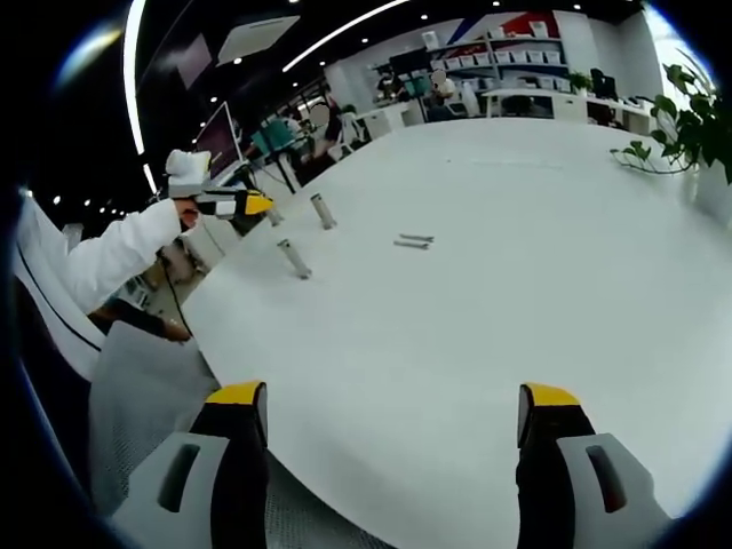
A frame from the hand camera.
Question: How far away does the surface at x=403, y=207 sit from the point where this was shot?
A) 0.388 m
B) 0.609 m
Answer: A)

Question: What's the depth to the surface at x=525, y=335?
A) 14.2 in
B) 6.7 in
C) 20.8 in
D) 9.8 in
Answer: B)

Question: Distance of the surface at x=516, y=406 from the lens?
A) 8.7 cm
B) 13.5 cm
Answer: B)

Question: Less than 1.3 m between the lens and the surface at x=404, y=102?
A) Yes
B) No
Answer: B)

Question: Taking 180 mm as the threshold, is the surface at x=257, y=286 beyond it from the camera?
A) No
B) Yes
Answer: B)

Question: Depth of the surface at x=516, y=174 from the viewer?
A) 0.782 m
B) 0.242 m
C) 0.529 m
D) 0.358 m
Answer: D)

